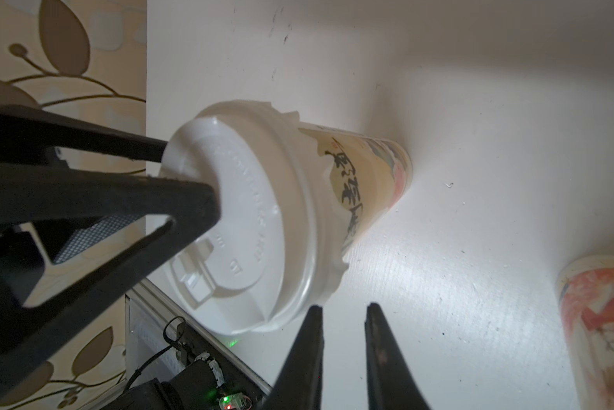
The sideways correction needed to align the end effector with the white plastic lid at pixel (243,206) is 1.5 inches left.
Aligning the claw with the leak-proof paper at pixel (332,258) in the gripper frame takes 0.1 inches left and 0.5 inches up.
The picture puts the white plastic lid at pixel (243,206) at a depth of 4.0 inches.
